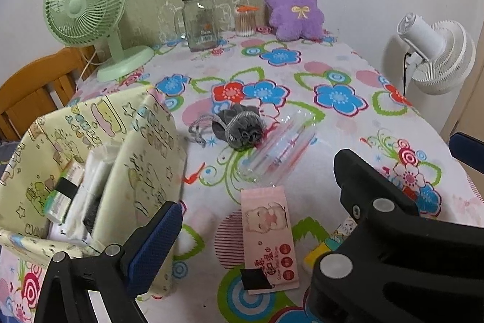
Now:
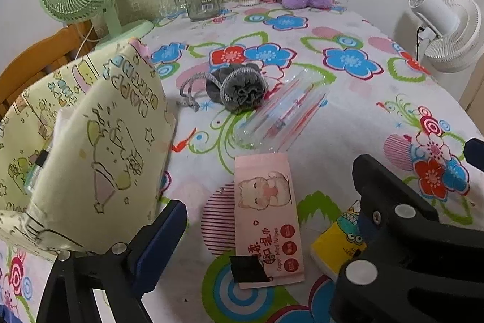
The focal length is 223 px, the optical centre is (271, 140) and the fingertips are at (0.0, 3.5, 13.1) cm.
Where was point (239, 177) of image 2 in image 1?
[245, 207]
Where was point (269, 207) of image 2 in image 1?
[270, 231]
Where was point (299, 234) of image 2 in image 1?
[294, 251]
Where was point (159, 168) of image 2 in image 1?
[175, 198]
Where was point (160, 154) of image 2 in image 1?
[176, 186]
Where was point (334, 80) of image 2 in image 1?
[323, 118]
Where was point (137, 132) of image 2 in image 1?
[161, 171]
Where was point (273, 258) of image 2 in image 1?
[274, 269]
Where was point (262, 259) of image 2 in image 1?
[266, 271]
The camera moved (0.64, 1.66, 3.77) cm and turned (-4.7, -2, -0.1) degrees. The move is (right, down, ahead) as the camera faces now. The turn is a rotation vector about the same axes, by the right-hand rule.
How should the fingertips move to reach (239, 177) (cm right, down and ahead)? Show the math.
Same point in image 1: (245, 207)
Lens distortion: small
With the camera's turn undone = (245, 207) rotated by (4.7, 2, 0.1) degrees = (253, 187)
Shift in x = 253 - 239 = 14 px
Pixels from centre = 253 - 271 = -18 px
Depth = (focal length * move right - pixels from centre * move ahead) / shift = (223 * 0.64 - (-18) * 3.77) / 14 = (142.72 - (-67.86)) / 14 = 210.58 / 14 = 15.0 cm
Right of the camera = (x - centre x) * depth / focal length = (239 - 271) * 15.0 / 223 = -2.2 cm
Down from the camera = (y - centre y) * depth / focal length = (177 - 140) * 15.0 / 223 = 2.5 cm
Offset = (right, down, depth) - fingertips = (-2.2, 2.5, 15.0) - (0.0, 3.5, 13.1) = (-2.2, -1.0, 1.9) cm
Between the fingers? no
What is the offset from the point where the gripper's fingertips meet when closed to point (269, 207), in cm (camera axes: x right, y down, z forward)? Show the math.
Same point in image 1: (270, 231)
Lens distortion: small
With the camera's turn undone = (270, 231) rotated by (4.7, 2, 0.1) degrees = (278, 210)
Shift in x = 278 - 269 = 9 px, too small to triangulate
Depth by eye ≈ 13.7 cm
Right of the camera ≈ -0.1 cm
Down from the camera ≈ 4.3 cm
Offset = (right, down, depth) - fingertips = (-0.1, 4.3, 13.7) - (0.0, 3.5, 13.1) = (-0.1, 0.8, 0.6) cm
Between the fingers? yes
